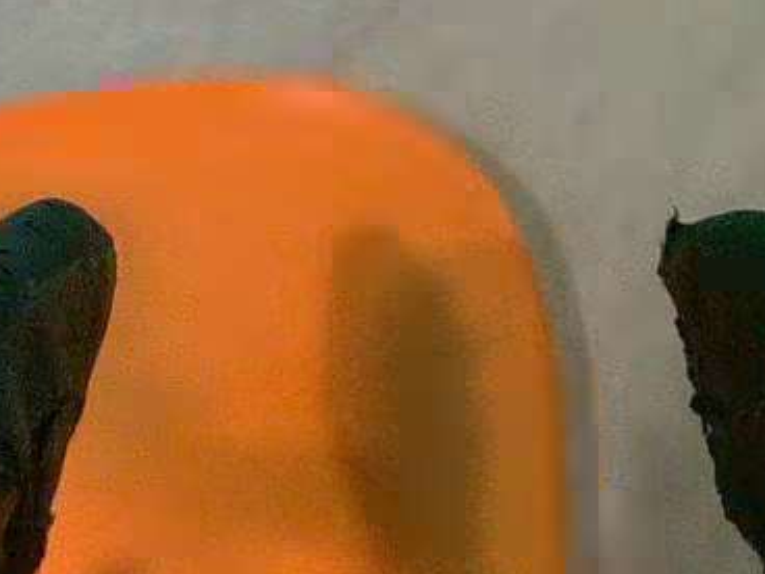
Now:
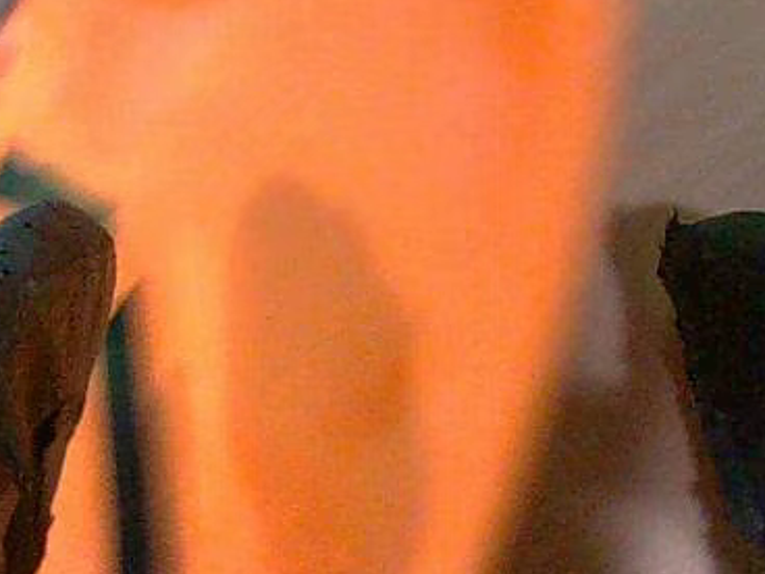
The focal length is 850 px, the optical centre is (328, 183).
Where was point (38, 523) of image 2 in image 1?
on the gripper
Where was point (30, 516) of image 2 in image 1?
on the gripper
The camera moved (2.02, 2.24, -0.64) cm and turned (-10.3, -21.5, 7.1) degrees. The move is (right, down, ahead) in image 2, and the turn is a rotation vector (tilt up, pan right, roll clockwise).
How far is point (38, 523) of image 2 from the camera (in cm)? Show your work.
Same point in image 1: it moves with the camera, so can't triangulate
Depth ≈ 7.4 cm
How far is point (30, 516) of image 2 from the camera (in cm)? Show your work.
Same point in image 1: it moves with the camera, so can't triangulate
Depth ≈ 7.1 cm
